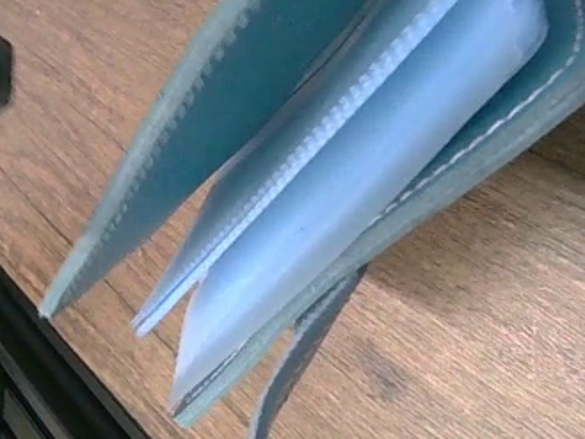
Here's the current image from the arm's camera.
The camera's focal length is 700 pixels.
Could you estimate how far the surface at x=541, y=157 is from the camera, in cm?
Approximately 13.6cm.
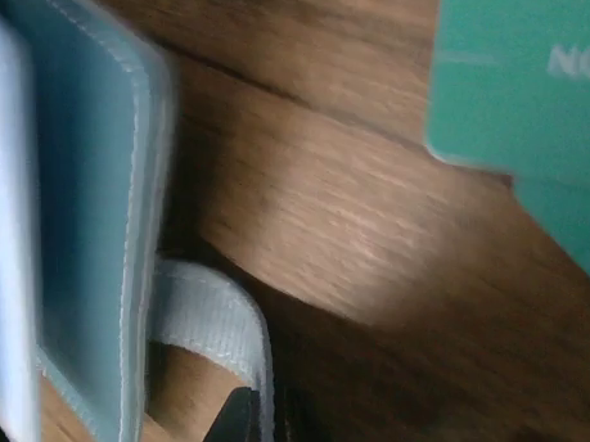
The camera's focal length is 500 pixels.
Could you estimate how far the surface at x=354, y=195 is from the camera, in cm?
Approximately 7.3cm.
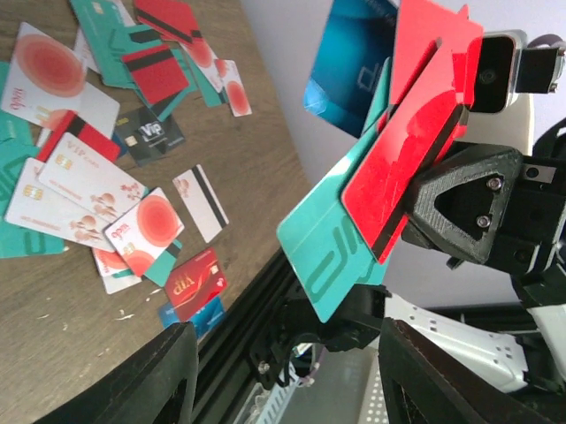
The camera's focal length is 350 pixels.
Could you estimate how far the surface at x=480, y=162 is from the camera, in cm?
Approximately 16.8cm.
